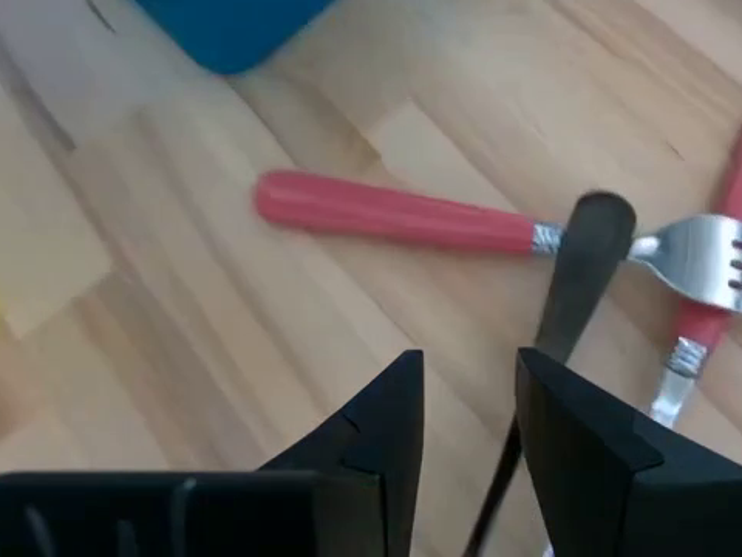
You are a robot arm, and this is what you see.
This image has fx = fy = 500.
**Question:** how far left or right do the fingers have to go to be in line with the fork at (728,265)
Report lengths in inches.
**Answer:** From here, 3.0 inches to the right.

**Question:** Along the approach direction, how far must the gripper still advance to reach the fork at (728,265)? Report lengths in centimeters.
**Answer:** 4.0 centimeters.

